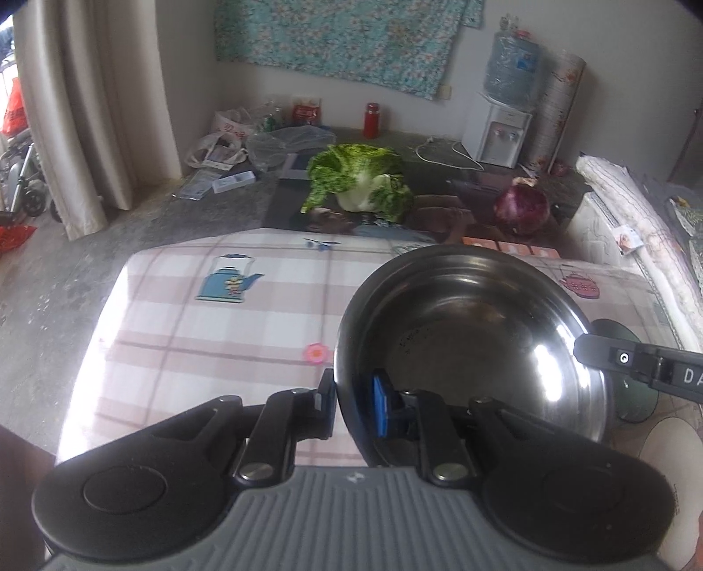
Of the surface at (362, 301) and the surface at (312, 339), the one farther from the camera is the surface at (312, 339).
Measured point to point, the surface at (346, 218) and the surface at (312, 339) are 25.8cm apart.
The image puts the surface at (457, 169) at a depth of 63.7cm.
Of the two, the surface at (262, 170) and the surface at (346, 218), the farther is the surface at (262, 170).
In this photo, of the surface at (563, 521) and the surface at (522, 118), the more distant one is the surface at (522, 118).
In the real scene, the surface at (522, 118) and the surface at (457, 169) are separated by 120.2cm, point to point.
